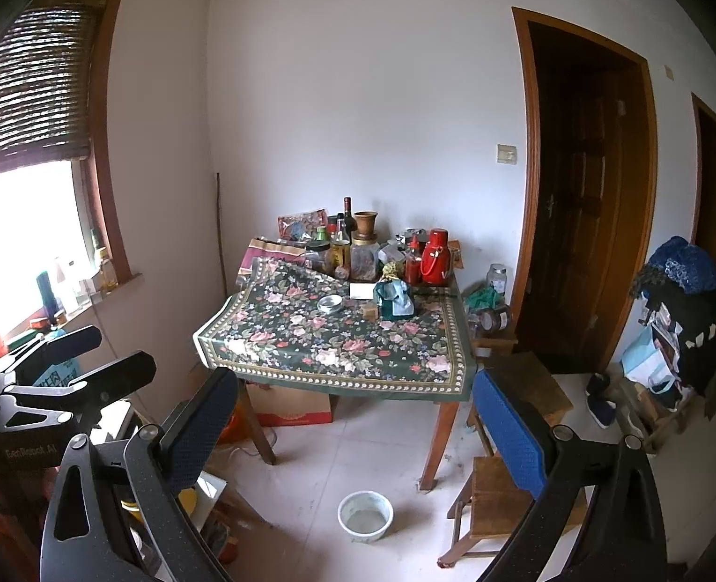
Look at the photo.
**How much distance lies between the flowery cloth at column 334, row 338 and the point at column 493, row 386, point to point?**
about 63.3 centimetres

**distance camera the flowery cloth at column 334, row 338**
about 71.1 centimetres

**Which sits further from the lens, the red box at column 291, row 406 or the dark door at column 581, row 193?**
the dark door

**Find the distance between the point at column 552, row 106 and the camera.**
about 144.7 centimetres

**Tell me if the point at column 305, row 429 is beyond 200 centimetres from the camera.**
no

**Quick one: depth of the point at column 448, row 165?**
about 108.0 centimetres

